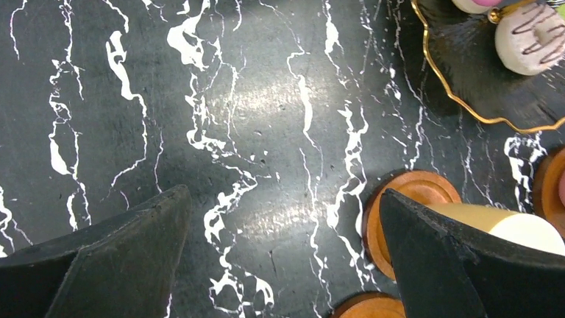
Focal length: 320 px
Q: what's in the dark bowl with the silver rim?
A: the rim is gold, and there are donuts in it
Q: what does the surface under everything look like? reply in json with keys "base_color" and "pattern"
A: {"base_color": "black", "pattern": "white marble veins"}
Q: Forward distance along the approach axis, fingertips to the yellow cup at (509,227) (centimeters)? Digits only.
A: 1.3
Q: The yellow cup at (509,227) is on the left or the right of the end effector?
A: right
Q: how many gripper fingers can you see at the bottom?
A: two
